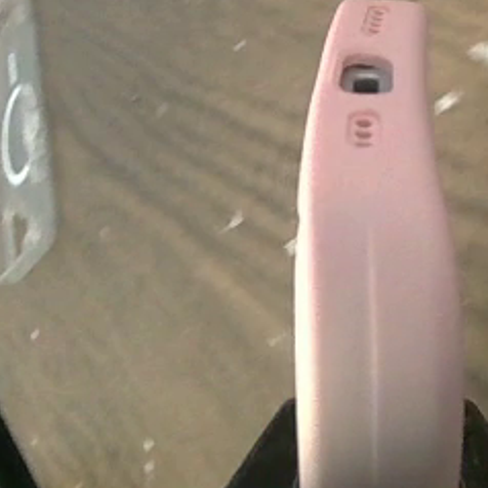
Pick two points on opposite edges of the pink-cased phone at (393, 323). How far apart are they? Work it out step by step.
Real span ≈ 1.3 cm
Opposite edges: (296, 323), (460, 323)
Apparent span = 460 - 296 = 164 px
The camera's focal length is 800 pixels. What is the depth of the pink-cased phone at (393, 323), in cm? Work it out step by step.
Distance = focal length * real span / apparent span = 800 * 1.3 / 164 = 6.3 cm
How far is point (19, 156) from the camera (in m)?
0.43
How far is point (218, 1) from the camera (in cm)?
27.5
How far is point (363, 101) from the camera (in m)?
0.08
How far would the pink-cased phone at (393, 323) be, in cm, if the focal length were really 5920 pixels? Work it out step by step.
Distance = focal length * real span / apparent span = 5920 * 1.3 / 164 = 46.9 cm
